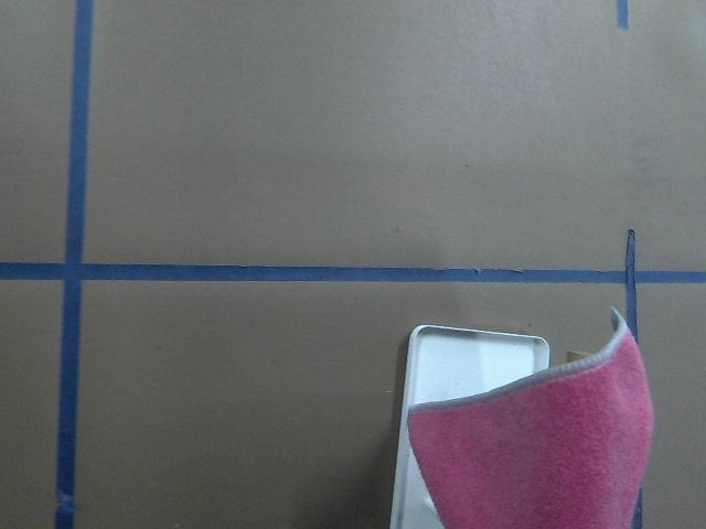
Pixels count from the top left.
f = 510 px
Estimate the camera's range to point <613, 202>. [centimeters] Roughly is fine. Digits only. 41
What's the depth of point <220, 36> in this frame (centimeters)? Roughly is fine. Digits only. 34
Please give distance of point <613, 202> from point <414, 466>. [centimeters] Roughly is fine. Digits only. 26
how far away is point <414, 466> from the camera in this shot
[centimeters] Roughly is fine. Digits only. 35
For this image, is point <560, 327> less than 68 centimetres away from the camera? yes
